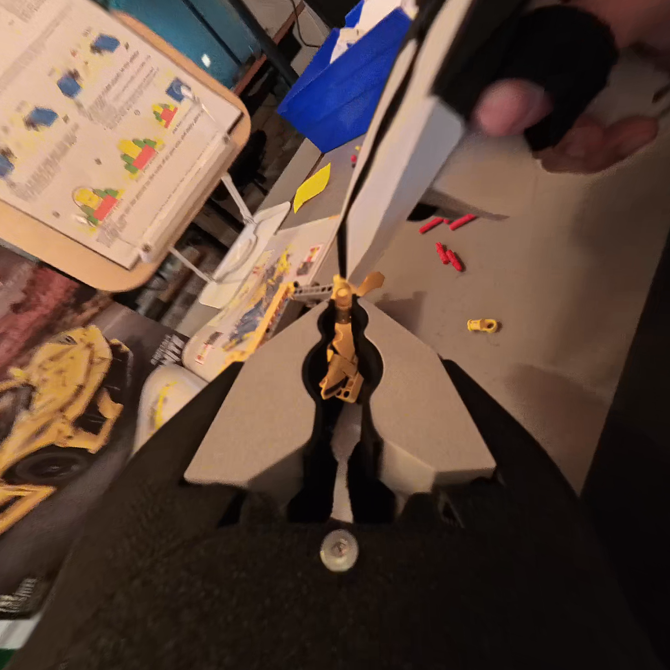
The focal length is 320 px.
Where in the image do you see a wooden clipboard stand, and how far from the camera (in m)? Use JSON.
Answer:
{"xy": [116, 277], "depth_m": 0.430}

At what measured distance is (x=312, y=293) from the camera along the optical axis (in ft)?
0.86

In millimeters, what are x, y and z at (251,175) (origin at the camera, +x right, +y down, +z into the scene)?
(-622, -1214, 2422)

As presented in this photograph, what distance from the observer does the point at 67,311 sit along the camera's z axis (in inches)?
16.75

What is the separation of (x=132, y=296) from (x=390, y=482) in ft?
6.22

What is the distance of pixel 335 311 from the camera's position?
13.6 centimetres

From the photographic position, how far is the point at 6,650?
36.7cm

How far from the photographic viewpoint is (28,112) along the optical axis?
1.333 ft

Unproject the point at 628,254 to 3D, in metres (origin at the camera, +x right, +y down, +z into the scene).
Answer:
(0.150, -0.041, 0.153)

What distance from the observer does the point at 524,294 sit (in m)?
0.18

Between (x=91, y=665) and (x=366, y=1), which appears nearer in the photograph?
(x=91, y=665)

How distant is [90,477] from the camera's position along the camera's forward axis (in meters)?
0.44

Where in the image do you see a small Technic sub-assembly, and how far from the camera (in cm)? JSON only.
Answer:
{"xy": [341, 365], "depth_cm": 21.2}

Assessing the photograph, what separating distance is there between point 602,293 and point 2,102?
64.7 cm

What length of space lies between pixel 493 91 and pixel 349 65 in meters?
0.40

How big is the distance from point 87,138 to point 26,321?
24.5cm

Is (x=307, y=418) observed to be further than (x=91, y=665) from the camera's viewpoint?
Yes

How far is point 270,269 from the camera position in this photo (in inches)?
18.34

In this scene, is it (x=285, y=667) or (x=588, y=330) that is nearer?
(x=285, y=667)
